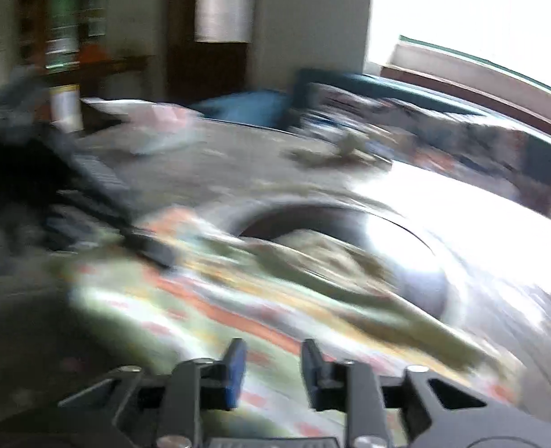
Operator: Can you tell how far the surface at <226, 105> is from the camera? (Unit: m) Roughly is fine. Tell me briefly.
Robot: The camera is 1.5 m from the surface at <226, 105>.
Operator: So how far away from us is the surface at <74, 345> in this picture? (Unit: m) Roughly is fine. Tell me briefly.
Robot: Around 0.2 m.
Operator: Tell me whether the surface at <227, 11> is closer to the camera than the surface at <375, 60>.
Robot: No.
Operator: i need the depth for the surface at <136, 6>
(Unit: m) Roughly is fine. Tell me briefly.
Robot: It's roughly 2.2 m from the lens.
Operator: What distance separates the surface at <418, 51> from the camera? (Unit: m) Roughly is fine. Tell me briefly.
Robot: That's 2.0 m.
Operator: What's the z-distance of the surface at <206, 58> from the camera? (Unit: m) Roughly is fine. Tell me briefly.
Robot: About 2.4 m.
